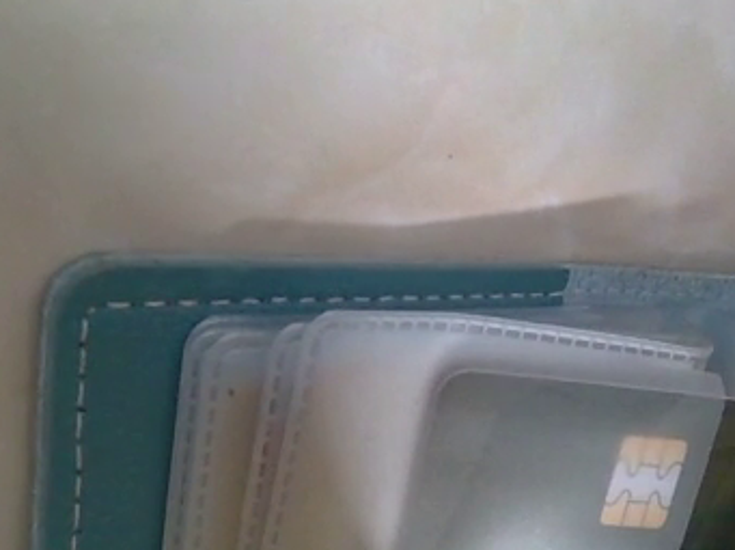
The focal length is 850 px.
Estimate the real-world distance between the spot at (453, 173) and the spot at (602, 244). Answer in centimeters. A rough figure will do. -> 3 cm
Checking: how far is the spot at (699, 518) from my camera right now (centimeters)? A rough figure will do. -> 10 cm
What's the distance from my viewpoint to the spot at (557, 432) (centimeters)? A rough figure will do. -> 9 cm
Depth of the spot at (602, 244) from the viewer (centimeters)? A rough figure will do. -> 11 cm
ok so the spot at (501, 400) and the spot at (727, 78), which one is further away from the camera in this shot -> the spot at (727, 78)
how far away is the spot at (501, 400) from the spot at (557, 432)
Answer in centimeters. A rough figure will do. -> 1 cm
